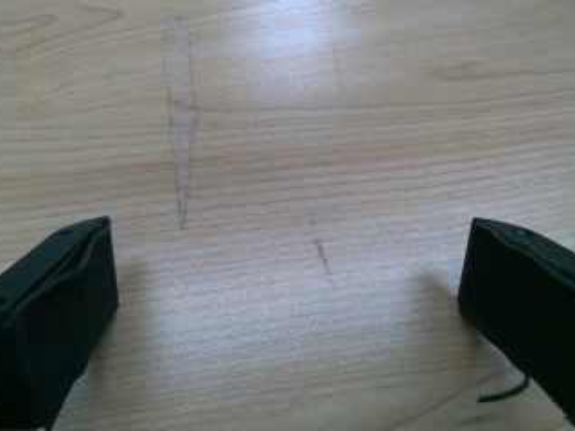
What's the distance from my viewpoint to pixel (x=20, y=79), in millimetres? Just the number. 129
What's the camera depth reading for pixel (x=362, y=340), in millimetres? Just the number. 98
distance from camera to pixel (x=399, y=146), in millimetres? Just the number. 126
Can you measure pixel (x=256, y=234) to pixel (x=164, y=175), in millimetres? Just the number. 34
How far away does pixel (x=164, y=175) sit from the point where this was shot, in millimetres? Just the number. 115
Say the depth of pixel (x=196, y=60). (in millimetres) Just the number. 137
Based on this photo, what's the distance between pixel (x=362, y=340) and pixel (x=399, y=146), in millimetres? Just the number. 62
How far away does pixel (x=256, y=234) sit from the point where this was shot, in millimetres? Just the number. 109
